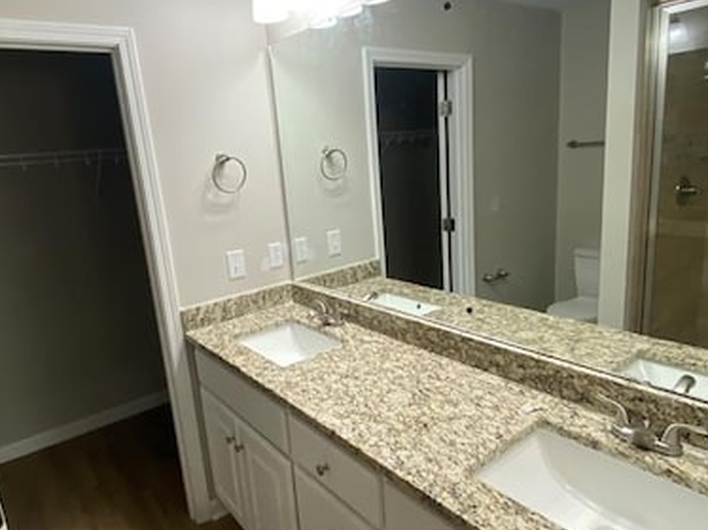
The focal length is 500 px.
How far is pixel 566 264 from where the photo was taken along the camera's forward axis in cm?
142

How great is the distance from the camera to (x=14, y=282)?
276cm

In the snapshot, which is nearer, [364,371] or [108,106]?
[364,371]

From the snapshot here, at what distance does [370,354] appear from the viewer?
1.75 meters

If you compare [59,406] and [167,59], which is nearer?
[167,59]

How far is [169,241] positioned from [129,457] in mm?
1509

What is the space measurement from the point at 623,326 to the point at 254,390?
1.13 metres

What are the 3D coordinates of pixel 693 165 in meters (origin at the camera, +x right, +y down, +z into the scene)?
(0.78, -0.23, 1.17)

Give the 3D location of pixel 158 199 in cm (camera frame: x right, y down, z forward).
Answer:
(-77, -25, 193)

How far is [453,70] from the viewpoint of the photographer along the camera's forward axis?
1.67 metres

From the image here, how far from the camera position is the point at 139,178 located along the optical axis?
6.23ft

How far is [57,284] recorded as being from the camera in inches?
114

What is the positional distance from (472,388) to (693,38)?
0.99 m

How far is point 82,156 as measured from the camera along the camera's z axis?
2880 mm

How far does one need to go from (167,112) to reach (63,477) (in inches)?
80.5

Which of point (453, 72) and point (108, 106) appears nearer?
point (453, 72)

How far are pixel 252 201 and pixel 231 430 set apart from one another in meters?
0.97

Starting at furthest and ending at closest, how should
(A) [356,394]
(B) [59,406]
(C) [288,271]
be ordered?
1. (B) [59,406]
2. (C) [288,271]
3. (A) [356,394]

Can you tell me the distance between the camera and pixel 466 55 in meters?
1.61

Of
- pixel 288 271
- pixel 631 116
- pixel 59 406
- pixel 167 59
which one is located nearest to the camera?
pixel 631 116

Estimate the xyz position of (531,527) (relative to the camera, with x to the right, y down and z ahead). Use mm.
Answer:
(322, 481, 913)

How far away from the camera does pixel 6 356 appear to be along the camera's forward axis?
9.09ft

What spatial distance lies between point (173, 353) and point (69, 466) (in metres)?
1.28
